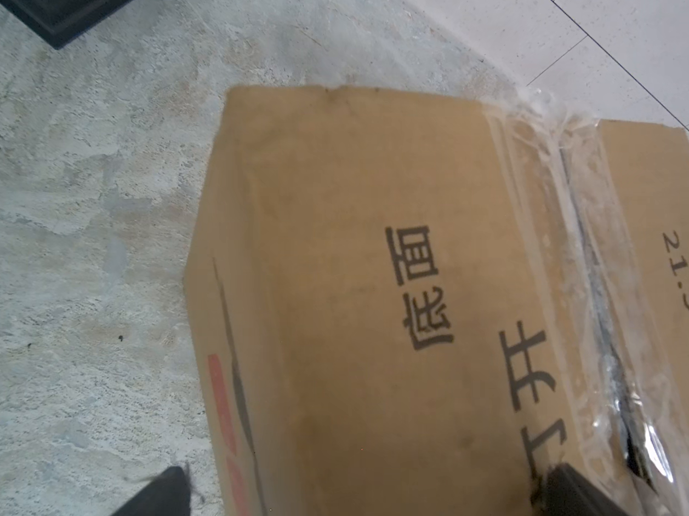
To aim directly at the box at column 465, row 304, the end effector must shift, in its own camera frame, up.
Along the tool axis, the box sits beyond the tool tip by 11 mm.
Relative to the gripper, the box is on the right.
